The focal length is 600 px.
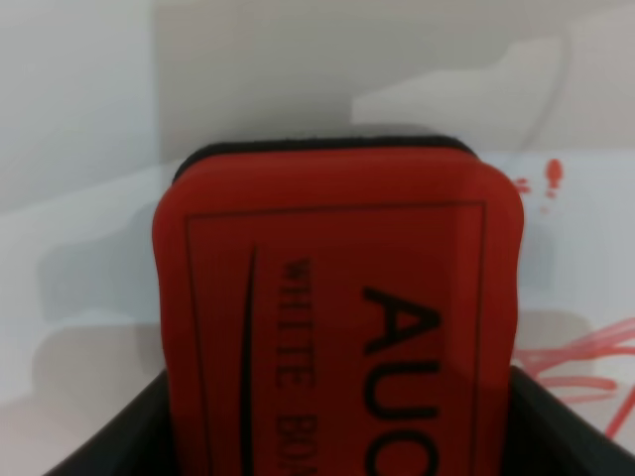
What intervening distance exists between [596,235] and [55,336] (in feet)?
0.334

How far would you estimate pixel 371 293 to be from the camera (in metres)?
0.085

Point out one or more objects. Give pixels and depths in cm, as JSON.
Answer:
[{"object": "eraser", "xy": [337, 327], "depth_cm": 8.6}]

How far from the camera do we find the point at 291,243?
8.3 cm

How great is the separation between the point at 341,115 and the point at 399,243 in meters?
0.029

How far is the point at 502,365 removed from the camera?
89mm

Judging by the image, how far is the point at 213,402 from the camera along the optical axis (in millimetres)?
89

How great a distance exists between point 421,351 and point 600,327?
50 millimetres

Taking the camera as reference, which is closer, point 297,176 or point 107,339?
point 297,176

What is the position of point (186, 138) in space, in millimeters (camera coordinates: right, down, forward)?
(-22, -16, 102)

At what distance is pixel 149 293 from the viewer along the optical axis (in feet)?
0.367

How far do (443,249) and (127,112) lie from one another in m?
0.056

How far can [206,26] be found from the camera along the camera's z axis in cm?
9.7

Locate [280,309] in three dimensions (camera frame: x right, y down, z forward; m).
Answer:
(-0.005, 0.011, 0.085)

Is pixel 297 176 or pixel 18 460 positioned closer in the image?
pixel 297 176

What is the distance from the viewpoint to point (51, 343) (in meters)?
0.115

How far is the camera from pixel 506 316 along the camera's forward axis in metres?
0.087

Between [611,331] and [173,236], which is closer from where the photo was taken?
[173,236]
